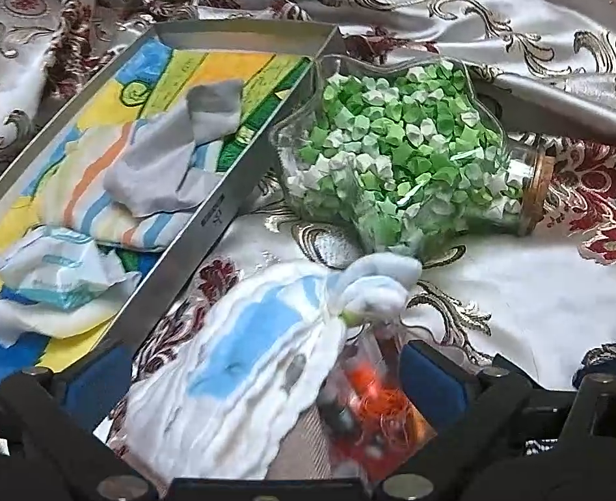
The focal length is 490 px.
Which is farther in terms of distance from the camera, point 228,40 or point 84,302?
point 228,40

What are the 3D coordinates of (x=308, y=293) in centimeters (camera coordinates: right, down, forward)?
(0.0, 1.6, 17.7)

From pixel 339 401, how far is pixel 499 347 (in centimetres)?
9.4

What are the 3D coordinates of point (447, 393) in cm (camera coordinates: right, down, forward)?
(3.3, 3.3, 10.7)

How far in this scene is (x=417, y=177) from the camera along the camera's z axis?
0.853 feet

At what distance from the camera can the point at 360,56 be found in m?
0.378

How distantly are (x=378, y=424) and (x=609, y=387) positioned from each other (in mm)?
120

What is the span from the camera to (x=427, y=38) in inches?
13.93

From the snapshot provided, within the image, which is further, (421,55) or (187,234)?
(421,55)

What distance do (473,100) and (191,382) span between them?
0.718 ft

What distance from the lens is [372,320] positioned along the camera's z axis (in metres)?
0.174

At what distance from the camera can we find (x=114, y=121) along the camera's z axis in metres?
0.435

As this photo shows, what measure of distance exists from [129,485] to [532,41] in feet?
1.298

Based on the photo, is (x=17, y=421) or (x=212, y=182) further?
(x=212, y=182)

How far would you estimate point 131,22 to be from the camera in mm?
541

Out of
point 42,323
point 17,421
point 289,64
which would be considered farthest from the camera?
point 289,64

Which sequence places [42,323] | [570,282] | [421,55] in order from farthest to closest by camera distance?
1. [421,55]
2. [42,323]
3. [570,282]

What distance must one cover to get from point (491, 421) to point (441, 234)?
0.205m

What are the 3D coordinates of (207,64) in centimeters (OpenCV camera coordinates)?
(-9.5, -17.9, 43.8)

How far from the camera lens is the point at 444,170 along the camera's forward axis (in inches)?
9.89

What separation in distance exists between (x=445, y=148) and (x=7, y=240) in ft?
1.207

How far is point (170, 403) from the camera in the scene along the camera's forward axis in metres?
0.164

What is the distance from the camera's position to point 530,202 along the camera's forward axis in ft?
0.838
